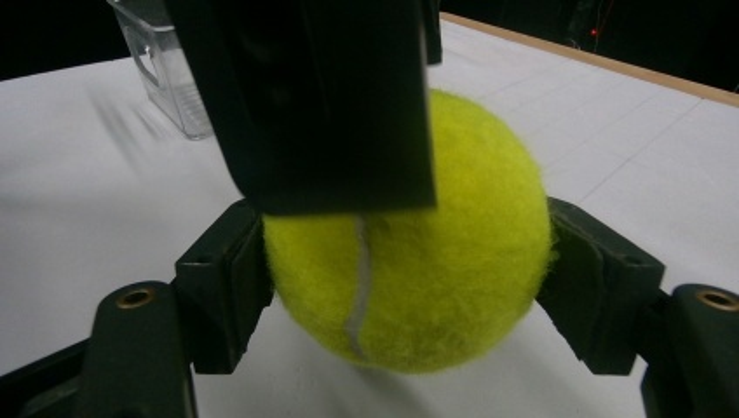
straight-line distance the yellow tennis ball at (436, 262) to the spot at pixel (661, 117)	33.1 cm.
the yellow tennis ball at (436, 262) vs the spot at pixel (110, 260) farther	The spot at pixel (110, 260).
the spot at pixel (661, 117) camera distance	29.2 cm.
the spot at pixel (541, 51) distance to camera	40.3 cm.
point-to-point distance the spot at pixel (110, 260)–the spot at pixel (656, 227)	27.1 cm.
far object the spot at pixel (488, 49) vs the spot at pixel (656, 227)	The spot at pixel (488, 49).
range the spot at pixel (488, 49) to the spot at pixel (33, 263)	41.4 cm.
